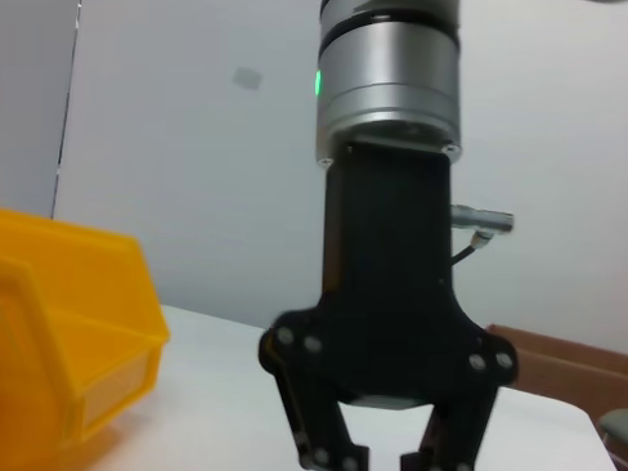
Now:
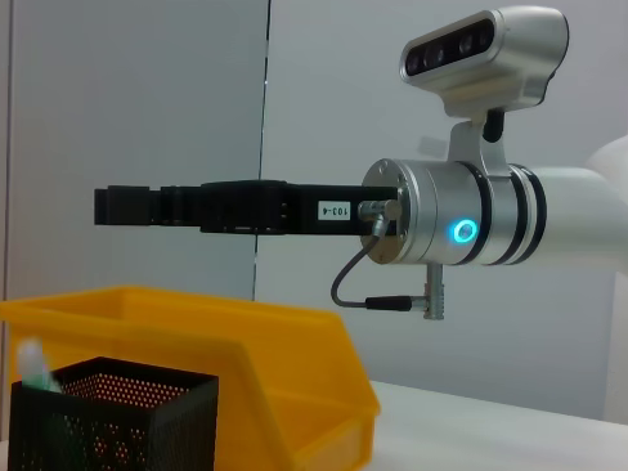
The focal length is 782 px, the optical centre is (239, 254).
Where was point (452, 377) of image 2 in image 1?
[241, 306]
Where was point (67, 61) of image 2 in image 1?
out of view
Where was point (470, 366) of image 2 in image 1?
[259, 296]
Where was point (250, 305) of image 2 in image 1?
[45, 223]
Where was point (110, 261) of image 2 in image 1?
out of view
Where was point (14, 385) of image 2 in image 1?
out of view
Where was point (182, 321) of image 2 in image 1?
out of view
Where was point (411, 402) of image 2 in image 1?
[200, 328]
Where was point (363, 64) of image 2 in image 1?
out of view
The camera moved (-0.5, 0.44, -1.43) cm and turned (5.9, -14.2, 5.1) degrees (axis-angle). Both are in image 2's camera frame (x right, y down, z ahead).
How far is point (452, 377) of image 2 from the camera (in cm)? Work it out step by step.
In image 1: (241, 306)
Lens distortion: small
Corrected for the turn = (241, 306) rotated by (-5.9, 14.2, -5.1) degrees = (449, 382)
Shift in y = 382 − 377 = 5 px, too small to triangulate
Depth by eye ≈ 90.6 cm
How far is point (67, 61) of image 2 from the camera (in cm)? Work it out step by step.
In image 1: out of view, so can't triangulate
Depth by eye ≈ 63.8 cm
